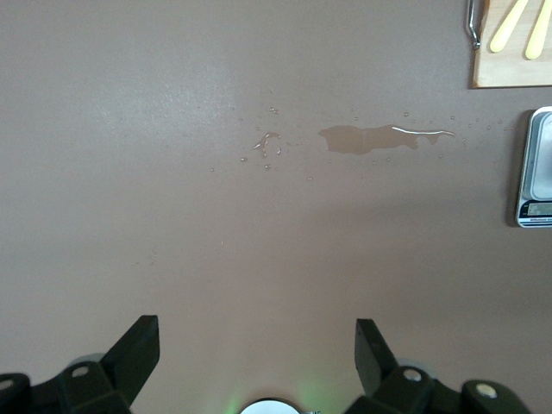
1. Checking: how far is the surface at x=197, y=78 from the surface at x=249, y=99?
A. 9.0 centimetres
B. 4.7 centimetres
A
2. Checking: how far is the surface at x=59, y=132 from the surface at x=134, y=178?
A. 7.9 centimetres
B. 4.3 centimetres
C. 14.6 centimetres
C
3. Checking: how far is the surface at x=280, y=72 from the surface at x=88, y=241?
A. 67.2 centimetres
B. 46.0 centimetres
B
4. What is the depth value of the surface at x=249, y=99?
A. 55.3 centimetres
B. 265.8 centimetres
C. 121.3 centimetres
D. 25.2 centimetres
A
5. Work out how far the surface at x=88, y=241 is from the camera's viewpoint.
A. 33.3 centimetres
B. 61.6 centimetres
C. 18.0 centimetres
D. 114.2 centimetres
B
